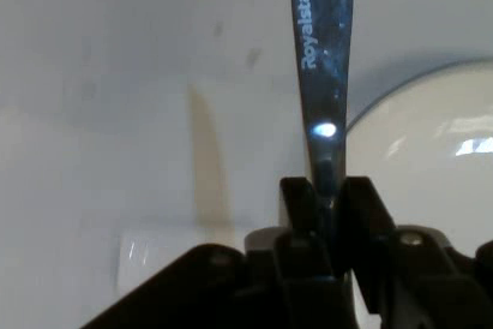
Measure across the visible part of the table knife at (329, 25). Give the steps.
Actual span ≈ 1.3 cm
Endpoints: (294, 27), (351, 25)
Span in pixels = √((351 - 294)² + (27 - 25)²) = 57 px
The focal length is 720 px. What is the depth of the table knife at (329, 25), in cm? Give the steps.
Distance = focal length × actual span / span in pixels = 720 × 1.3 / 57 = 16.4 cm
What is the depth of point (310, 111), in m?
0.173
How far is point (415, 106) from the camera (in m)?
0.361
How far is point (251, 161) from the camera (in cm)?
38.6
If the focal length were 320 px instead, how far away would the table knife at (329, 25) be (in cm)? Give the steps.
Distance = focal length × actual span / span in pixels = 320 × 1.3 / 57 = 7.3 cm
